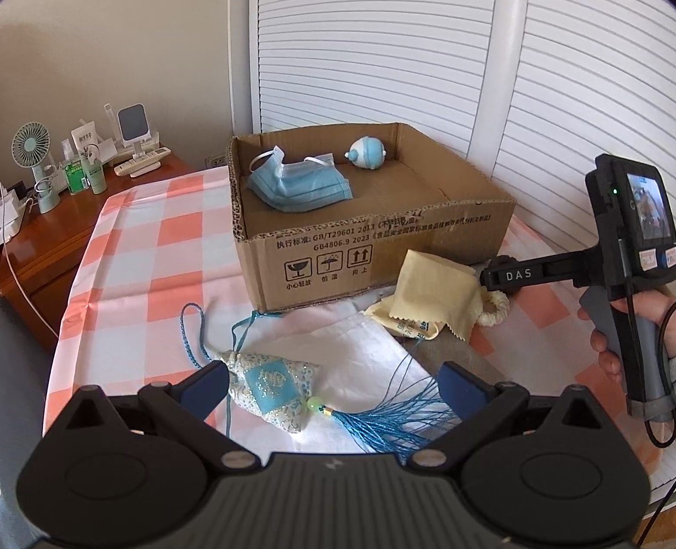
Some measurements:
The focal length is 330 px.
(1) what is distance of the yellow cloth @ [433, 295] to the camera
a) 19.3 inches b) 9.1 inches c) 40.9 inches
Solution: b
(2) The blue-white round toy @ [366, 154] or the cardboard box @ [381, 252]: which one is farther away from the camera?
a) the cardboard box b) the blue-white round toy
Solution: b
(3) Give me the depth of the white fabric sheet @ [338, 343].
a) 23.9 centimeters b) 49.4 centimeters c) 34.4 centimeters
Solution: a
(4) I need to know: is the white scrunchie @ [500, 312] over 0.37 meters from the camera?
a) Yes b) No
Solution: b
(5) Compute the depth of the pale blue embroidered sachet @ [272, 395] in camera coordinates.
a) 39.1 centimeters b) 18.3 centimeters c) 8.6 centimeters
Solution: b
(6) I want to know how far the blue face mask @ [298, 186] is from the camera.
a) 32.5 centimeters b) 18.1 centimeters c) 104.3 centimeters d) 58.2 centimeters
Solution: a
